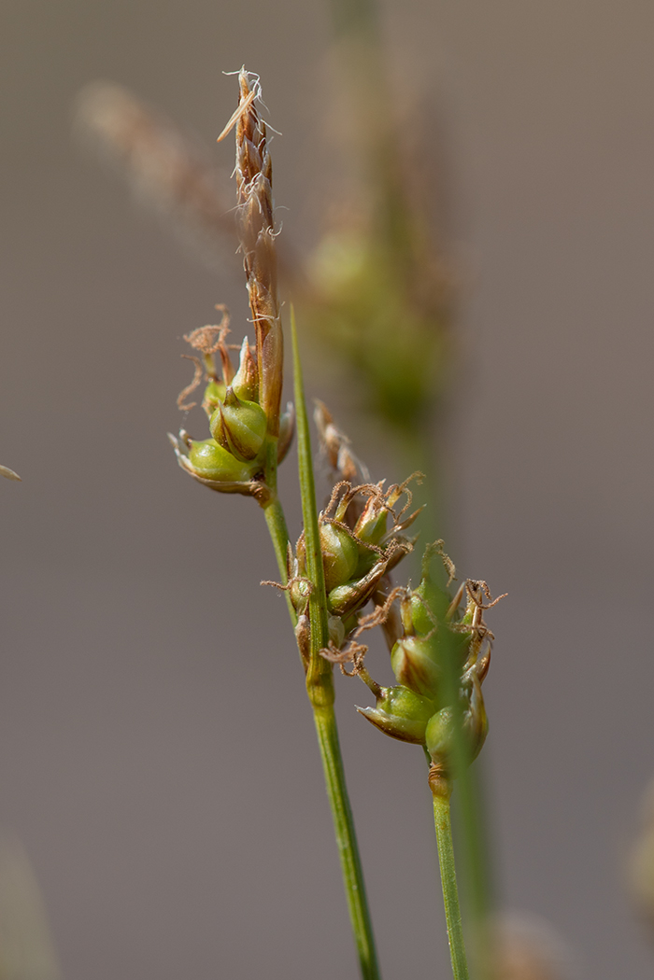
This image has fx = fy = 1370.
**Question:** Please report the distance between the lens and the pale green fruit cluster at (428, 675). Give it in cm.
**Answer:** 6 cm

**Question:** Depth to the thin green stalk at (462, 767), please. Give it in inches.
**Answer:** 2 in

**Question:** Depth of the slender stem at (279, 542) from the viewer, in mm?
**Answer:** 61 mm

